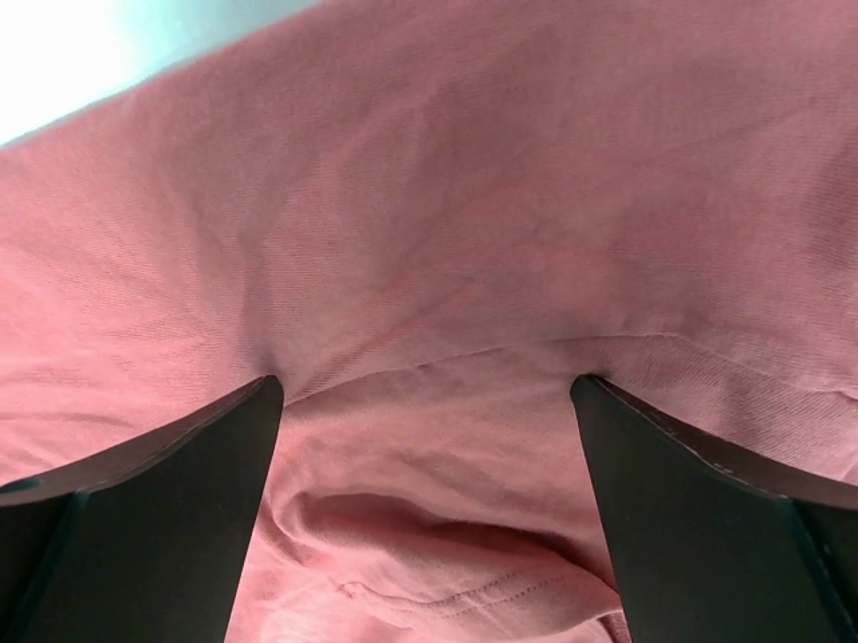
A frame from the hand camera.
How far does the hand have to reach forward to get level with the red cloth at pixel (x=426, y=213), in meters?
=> 0.014 m
